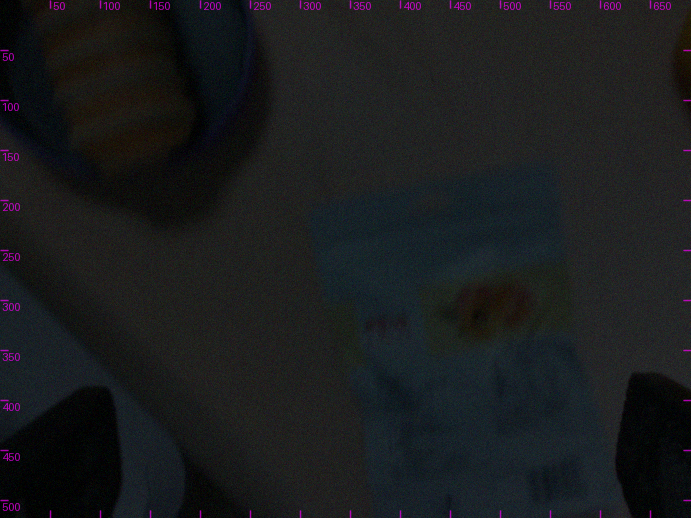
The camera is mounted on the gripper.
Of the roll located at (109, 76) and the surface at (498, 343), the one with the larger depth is the surface at (498, 343).
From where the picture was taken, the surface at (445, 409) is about 342 millimeters away.
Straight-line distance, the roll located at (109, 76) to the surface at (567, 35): 246 millimeters.
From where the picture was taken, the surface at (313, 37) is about 363 millimeters away.
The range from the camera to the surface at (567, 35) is 368 millimeters.
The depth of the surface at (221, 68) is 360 millimeters.
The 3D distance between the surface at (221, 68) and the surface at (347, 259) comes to 126 millimeters.
